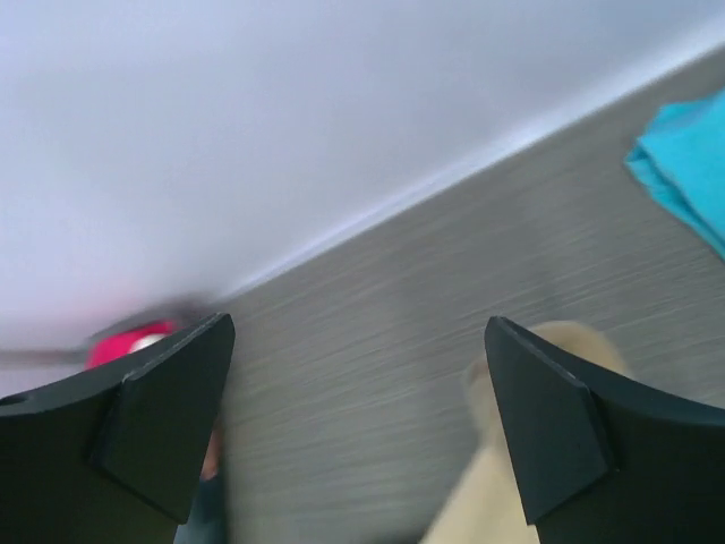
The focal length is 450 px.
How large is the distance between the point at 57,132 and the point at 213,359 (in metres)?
0.299

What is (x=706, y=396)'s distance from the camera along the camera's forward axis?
354 mm

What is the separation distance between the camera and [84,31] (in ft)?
0.855

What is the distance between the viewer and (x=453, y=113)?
0.406 meters

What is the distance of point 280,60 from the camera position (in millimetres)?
310

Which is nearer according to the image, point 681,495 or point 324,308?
point 681,495

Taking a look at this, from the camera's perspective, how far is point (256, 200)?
472 mm

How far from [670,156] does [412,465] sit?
39.4cm

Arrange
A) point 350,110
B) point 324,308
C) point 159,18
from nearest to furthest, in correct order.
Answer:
point 159,18 < point 350,110 < point 324,308

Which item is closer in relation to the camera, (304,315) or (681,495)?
(681,495)

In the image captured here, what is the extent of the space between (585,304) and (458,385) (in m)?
0.155

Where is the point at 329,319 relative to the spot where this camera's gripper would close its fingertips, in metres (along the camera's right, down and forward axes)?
(-0.045, 0.046, 0.452)

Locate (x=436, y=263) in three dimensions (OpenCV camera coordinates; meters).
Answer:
(0.084, -0.009, 0.516)

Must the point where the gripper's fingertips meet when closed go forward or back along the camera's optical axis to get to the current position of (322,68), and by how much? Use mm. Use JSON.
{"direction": "forward", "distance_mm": 176}

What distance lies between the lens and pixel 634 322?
0.390 m

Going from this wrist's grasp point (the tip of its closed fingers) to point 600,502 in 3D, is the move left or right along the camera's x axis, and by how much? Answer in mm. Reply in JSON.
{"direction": "right", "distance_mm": 45}

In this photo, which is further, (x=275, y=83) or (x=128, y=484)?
(x=275, y=83)

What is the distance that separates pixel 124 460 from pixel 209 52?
282mm

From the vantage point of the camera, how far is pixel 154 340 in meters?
0.679

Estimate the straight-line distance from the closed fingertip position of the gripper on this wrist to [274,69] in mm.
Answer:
242

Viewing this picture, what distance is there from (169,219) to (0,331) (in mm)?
439

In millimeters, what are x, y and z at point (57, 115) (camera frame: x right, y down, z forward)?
(-219, -111, 313)

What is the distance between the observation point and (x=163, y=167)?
391mm

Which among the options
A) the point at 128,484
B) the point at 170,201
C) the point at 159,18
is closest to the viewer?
the point at 128,484

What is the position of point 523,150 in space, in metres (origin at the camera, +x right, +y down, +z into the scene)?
(0.172, -0.130, 0.475)

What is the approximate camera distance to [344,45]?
12.24 inches

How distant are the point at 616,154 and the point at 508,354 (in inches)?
14.87
